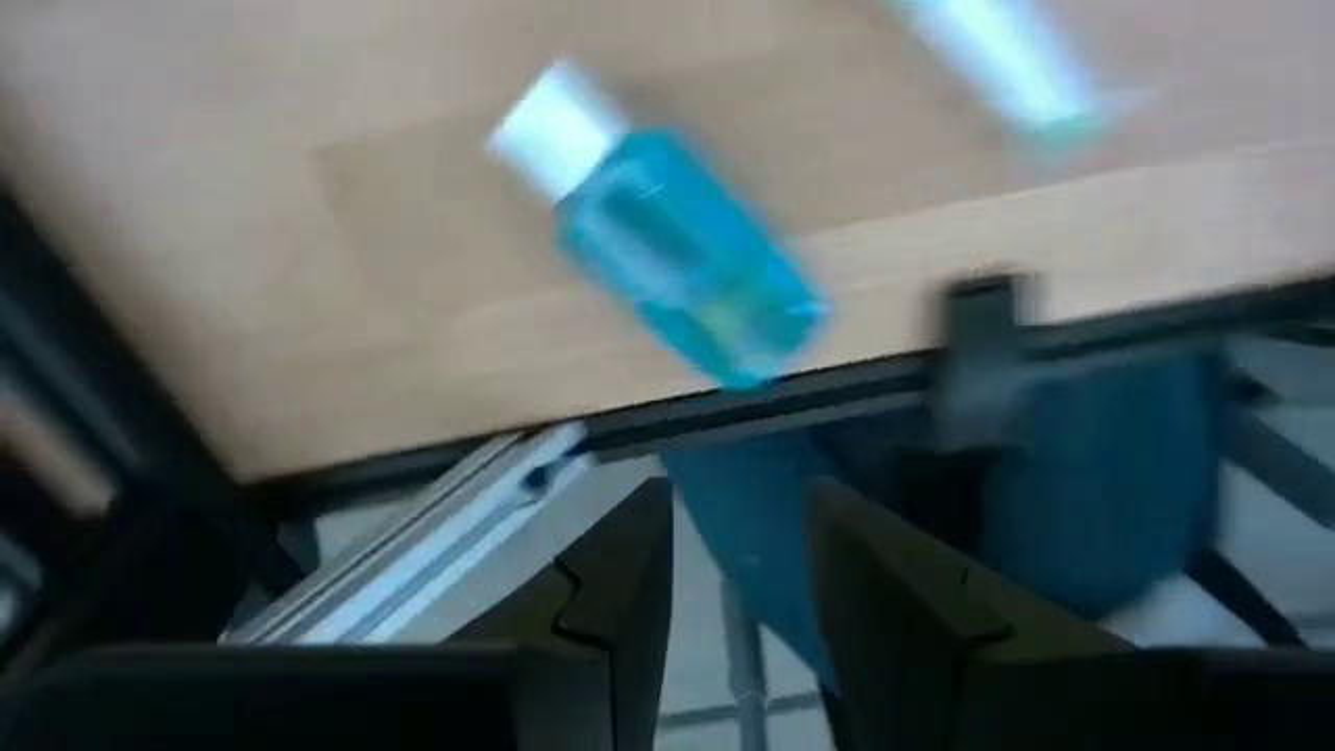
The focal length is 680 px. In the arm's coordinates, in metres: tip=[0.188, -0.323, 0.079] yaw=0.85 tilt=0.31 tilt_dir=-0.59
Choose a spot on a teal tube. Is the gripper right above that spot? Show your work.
Teal tube: pixel (668, 238)
Spot straight below the gripper: (702, 286)
Gap right in the image ≈ -0.008 m
Gap up in the image ≈ 0.013 m
Image right, in the arm's axes = (cos(yaw), sin(yaw)) = (cos(0.85), sin(0.85)) = (0.660, 0.751)
Image up, in the arm's axes = (-sin(yaw), cos(yaw)) = (-0.751, 0.660)
Move = gap right × image right + gap up × image up = -0.008 × (0.660, 0.751) + 0.013 × (-0.751, 0.660) = (-0.015, 0.003) m
Target = tip + move = (0.188, -0.323) + (-0.015, 0.003) = (0.173, -0.320) m
Length of the move = √((-0.015)² + 0.003²) = 0.015 m
Lined up (within 0.02 m)? 0.015 < 0.02, so yes
